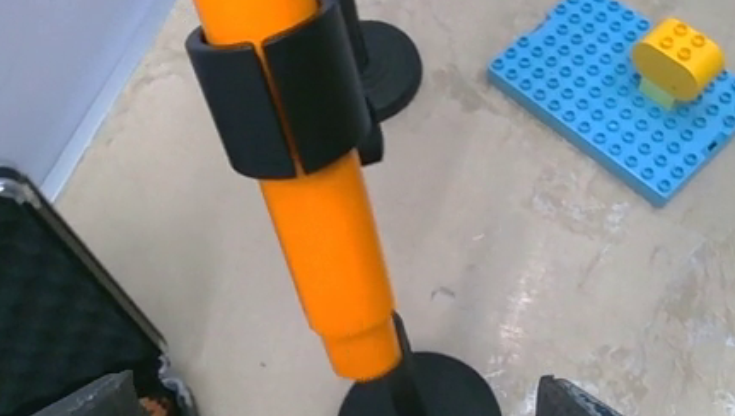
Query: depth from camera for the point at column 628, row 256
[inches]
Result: ~22 inches
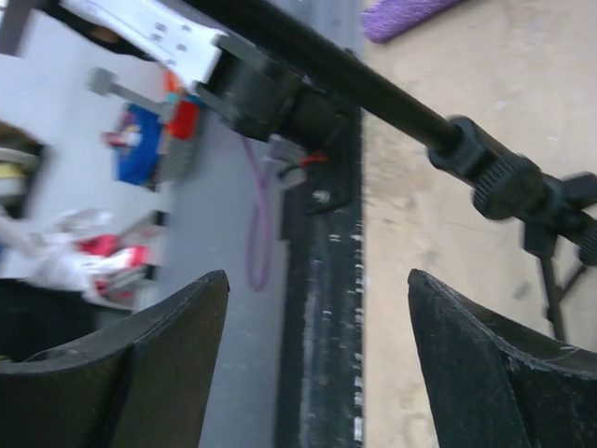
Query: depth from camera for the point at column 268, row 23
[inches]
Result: ~4 inches
